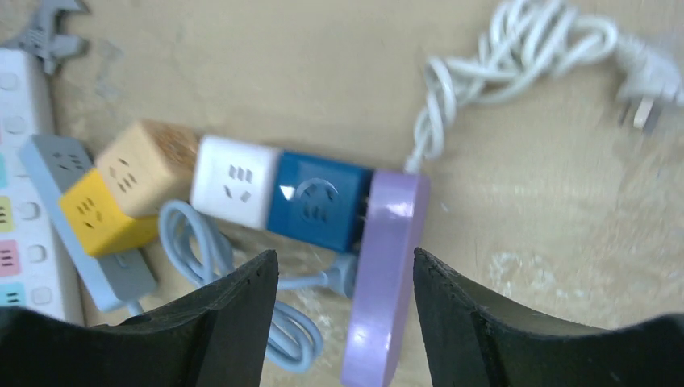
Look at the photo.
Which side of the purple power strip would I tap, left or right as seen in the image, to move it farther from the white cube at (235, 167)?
Left.

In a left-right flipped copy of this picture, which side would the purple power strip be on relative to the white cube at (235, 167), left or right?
Left.

